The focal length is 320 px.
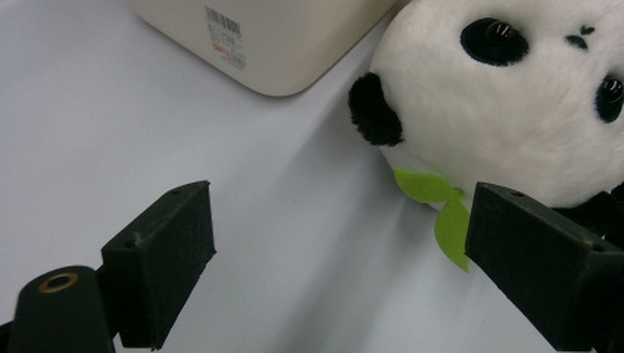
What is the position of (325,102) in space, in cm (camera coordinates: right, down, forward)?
(1.0, -5.4, 23.1)

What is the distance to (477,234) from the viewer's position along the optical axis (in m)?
0.10

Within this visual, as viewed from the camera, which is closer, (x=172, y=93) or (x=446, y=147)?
(x=446, y=147)

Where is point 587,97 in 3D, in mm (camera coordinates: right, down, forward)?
(105, -30, 120)

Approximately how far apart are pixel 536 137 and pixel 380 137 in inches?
2.46

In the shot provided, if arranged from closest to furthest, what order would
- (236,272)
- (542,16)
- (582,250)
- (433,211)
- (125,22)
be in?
(582,250)
(542,16)
(236,272)
(433,211)
(125,22)

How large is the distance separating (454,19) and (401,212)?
0.358 ft

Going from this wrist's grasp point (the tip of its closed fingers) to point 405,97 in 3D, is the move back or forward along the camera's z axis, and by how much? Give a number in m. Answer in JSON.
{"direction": "forward", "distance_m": 0.033}

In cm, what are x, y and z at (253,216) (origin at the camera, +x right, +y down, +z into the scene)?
(-3.4, 2.4, 18.8)

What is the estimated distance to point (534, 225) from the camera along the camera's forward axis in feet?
0.25

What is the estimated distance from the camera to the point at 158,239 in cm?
6.9

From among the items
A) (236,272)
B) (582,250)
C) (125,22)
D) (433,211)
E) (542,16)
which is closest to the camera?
(582,250)

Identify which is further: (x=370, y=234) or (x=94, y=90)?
(x=94, y=90)

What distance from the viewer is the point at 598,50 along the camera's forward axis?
0.393 feet

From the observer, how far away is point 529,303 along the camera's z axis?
77mm

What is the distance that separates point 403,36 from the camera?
15.1cm

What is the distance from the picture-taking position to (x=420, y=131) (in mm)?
144

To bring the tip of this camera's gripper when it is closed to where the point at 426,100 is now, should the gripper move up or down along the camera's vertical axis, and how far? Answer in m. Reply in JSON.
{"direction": "up", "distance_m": 0.041}

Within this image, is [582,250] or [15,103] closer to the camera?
[582,250]

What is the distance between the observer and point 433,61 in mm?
138

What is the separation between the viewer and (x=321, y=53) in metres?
0.20

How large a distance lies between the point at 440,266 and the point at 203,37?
200mm

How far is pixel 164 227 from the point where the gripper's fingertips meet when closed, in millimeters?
60

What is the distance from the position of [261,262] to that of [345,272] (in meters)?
0.05

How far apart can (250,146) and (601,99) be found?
0.18 meters

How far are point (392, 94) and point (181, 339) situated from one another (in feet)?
0.52

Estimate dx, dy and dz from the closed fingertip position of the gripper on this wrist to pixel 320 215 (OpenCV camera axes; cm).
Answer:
(-0.5, 1.6, 7.9)
